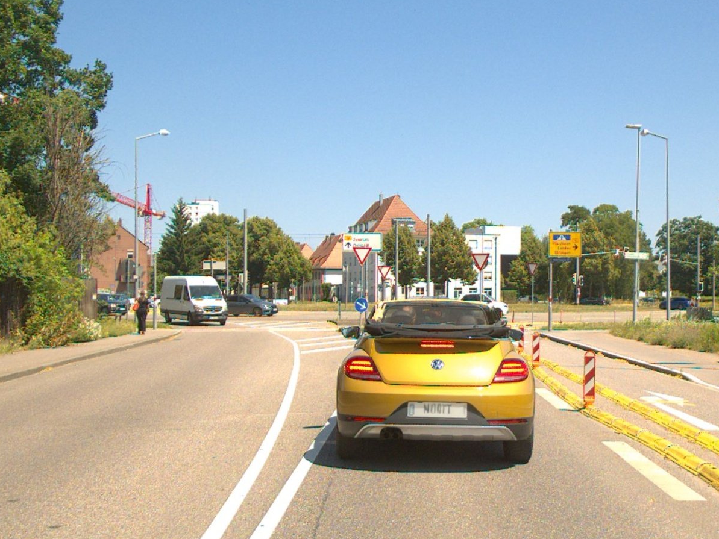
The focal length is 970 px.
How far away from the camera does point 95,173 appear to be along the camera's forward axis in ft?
126

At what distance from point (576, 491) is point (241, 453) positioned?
11.3 feet

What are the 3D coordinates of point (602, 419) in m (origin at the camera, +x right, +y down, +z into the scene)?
(3.00, 1.77, 11.79)

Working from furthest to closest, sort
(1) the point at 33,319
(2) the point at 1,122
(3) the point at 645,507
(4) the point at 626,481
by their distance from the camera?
(2) the point at 1,122 → (1) the point at 33,319 → (4) the point at 626,481 → (3) the point at 645,507

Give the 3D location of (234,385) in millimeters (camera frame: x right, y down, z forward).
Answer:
(-2116, 1882, 16737)

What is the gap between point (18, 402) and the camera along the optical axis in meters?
15.1

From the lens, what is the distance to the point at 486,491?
739 cm

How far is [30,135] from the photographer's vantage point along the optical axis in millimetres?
36647

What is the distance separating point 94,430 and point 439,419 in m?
5.29

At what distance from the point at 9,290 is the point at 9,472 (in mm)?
19556

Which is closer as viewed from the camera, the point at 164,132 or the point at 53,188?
the point at 53,188

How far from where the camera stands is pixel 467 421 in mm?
8157

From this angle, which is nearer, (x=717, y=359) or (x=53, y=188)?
(x=717, y=359)

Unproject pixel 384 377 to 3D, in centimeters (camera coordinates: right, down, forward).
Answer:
(21, 86, 811)

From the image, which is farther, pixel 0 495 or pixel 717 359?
pixel 717 359

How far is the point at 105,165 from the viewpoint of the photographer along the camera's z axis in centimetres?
3760

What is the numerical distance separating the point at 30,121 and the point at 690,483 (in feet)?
116

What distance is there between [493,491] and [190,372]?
1346cm

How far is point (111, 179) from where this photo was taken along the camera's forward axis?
3734cm

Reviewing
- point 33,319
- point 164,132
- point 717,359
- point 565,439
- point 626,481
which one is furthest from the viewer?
point 164,132

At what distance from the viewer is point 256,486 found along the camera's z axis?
25.8ft

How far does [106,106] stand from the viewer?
42.6 metres

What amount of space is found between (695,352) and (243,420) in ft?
52.0
